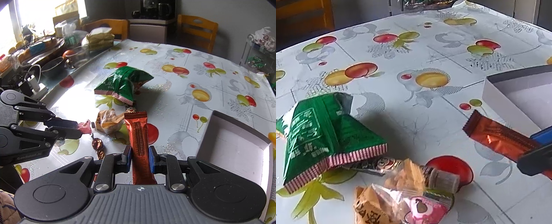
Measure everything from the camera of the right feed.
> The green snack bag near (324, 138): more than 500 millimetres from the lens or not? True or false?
False
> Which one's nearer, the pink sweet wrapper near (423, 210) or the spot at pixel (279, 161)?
The pink sweet wrapper near (423, 210)
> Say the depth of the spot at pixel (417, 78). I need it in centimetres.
46.1 centimetres
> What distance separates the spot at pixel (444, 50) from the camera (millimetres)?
554 millimetres
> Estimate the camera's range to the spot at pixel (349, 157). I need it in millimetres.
267 millimetres
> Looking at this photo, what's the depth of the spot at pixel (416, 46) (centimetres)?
57.7 centimetres
